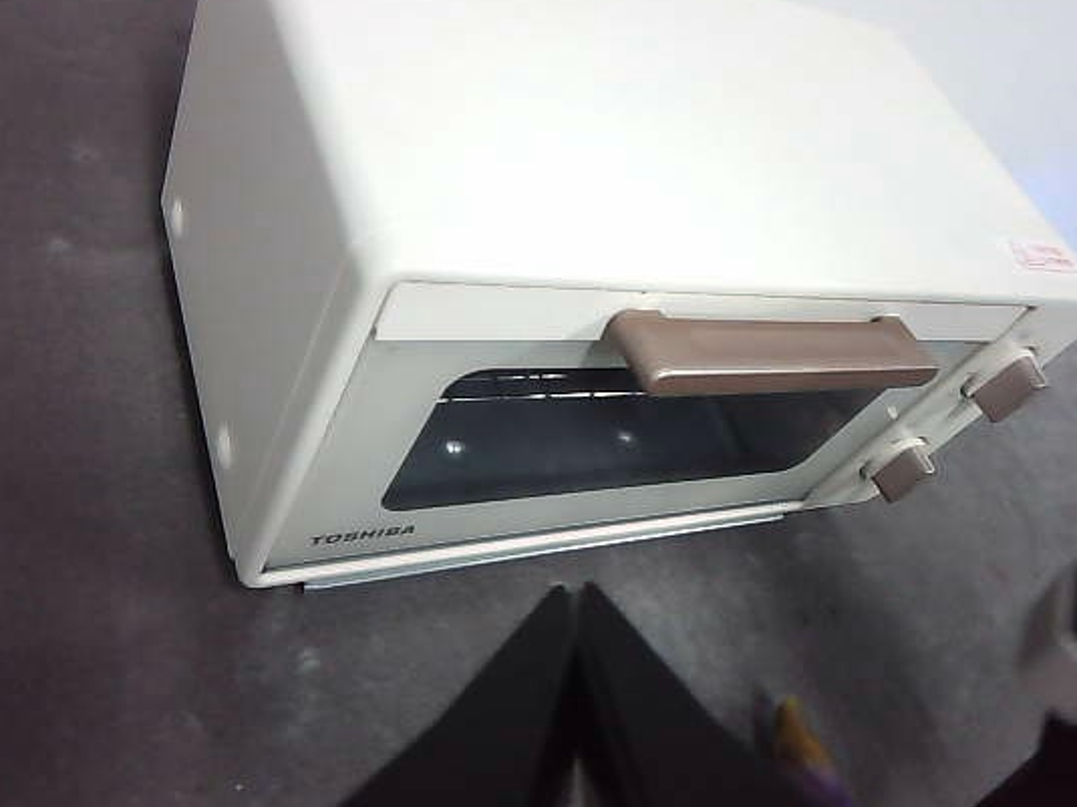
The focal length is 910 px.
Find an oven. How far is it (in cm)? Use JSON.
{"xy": [582, 208], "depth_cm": 27.5}
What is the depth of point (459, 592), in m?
0.419
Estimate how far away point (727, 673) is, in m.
0.457
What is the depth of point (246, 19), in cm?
30.9
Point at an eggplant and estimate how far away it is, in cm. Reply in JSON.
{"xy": [804, 761], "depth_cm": 41.3}
